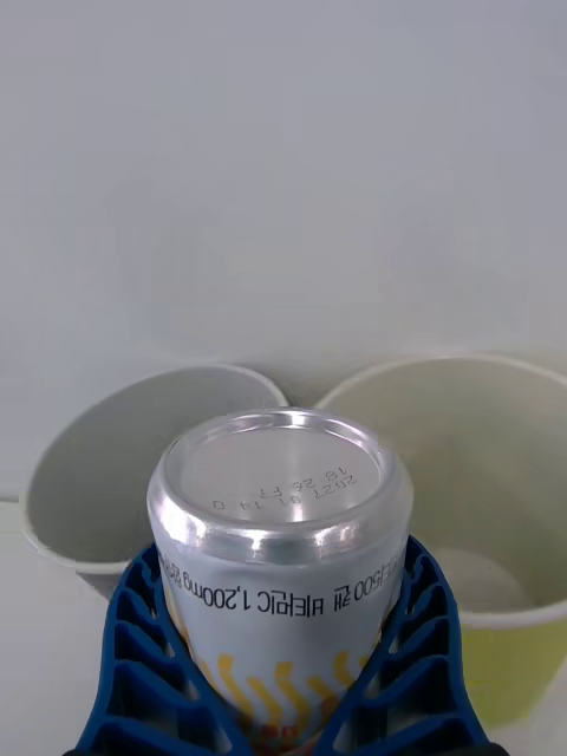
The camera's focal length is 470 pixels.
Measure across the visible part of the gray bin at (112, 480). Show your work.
Real span ≈ 19.0 cm
Edges: (46, 556), (222, 365)
Apparent span = √((222 − 46)² + (556 − 365)²) = 260 px
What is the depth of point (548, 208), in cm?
27.2
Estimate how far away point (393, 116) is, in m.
0.257
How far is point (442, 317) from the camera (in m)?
0.336
